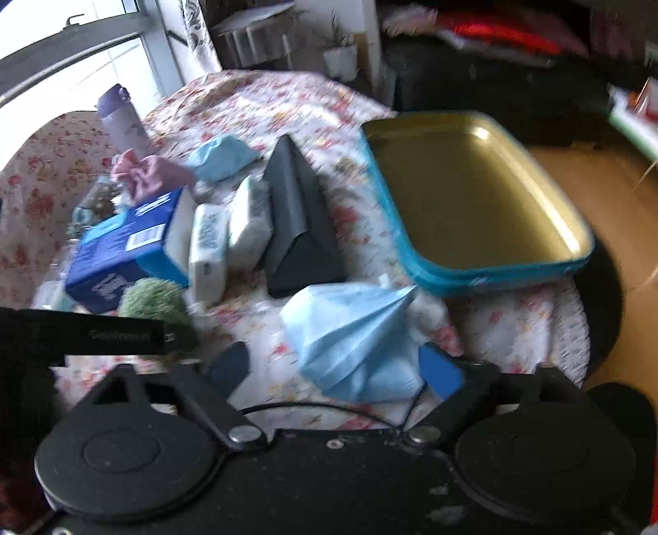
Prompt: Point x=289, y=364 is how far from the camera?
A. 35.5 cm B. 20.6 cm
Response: B. 20.6 cm

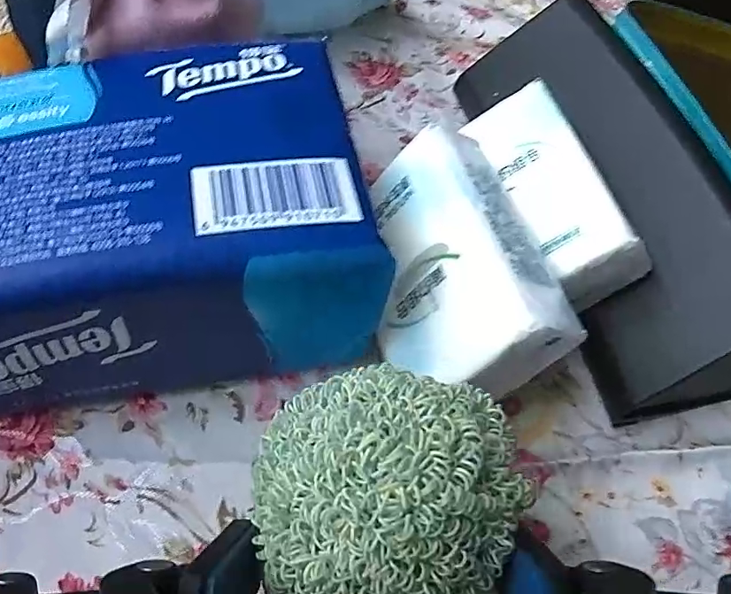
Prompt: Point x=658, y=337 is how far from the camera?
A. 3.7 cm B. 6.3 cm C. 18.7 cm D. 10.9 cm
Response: C. 18.7 cm

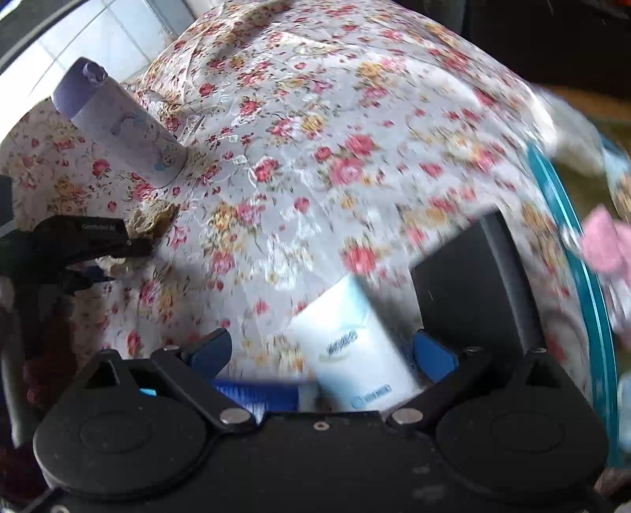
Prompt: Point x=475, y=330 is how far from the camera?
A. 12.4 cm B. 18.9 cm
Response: A. 12.4 cm

